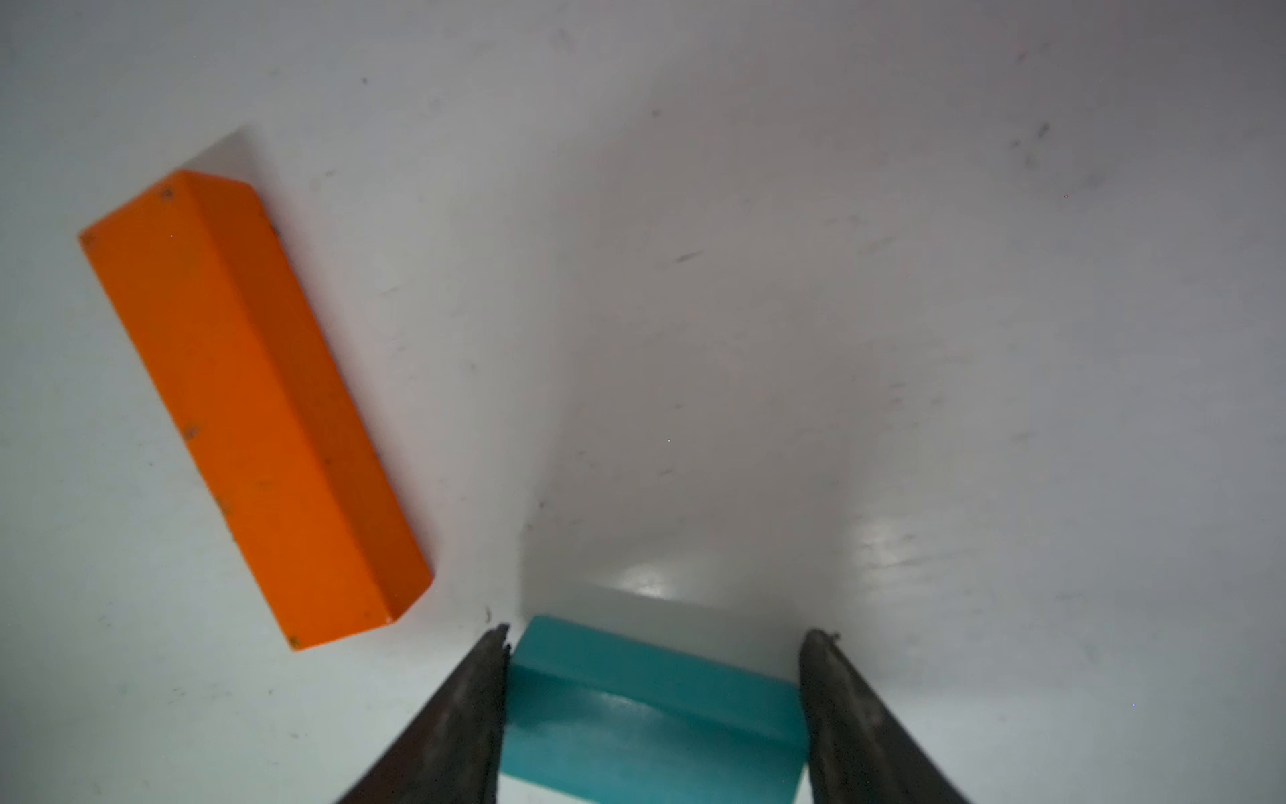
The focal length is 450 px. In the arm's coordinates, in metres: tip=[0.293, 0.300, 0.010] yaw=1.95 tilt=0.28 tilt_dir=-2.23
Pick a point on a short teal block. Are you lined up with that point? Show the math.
Short teal block: at (647, 717)
Where the gripper would land: (643, 658)
Error right in the picture: about 0.002 m
Error up in the picture: about -0.001 m
Picture right, in the arm's axes = (cos(yaw), sin(yaw)) = (cos(1.95), sin(1.95)) = (-0.370, 0.929)
Picture up, in the arm's axes = (-sin(yaw), cos(yaw)) = (-0.929, -0.370)
Move = error right * picture right + error up * picture up = 0.002 * (-0.370, 0.929) + (-0.001) * (-0.929, -0.370) = (0.000, 0.002) m
Goal = tip + move = (0.293, 0.300) + (0.000, 0.002) = (0.293, 0.302) m
Length of the move = sqrt(0.000^2 + 0.002^2) = 0.002 m
Lined up (within 0.02 m)? 0.002 < 0.02, so yes
